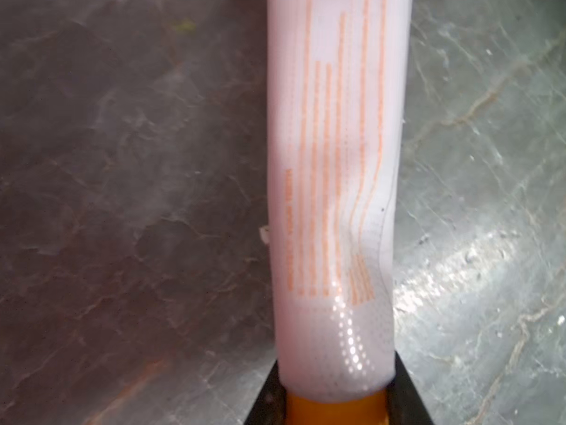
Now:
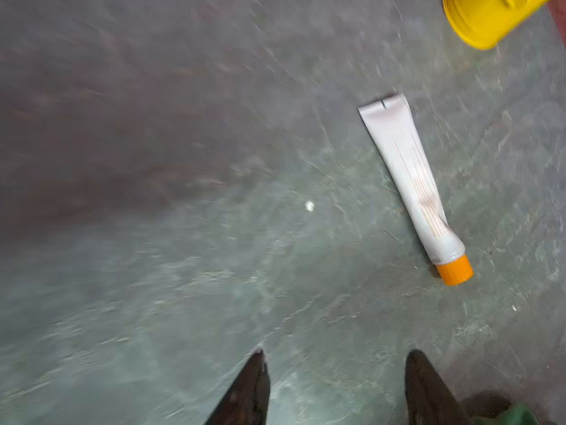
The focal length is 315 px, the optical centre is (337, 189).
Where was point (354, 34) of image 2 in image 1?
out of view
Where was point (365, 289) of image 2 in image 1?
out of view
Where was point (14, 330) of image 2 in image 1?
out of view
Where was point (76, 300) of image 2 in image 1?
out of view
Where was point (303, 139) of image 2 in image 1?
out of view
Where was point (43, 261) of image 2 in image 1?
out of view
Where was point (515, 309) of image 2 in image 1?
out of view
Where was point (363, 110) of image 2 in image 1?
out of view
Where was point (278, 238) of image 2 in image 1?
out of view
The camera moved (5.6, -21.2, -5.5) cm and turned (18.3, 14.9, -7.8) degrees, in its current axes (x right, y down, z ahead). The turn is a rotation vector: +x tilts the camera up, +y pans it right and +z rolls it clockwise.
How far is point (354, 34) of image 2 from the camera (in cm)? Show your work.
Match in image 1: out of view, so can't triangulate
Depth: about 32.5 cm
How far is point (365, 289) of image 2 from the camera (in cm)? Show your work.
Match in image 1: out of view, so can't triangulate
Depth: about 26.8 cm
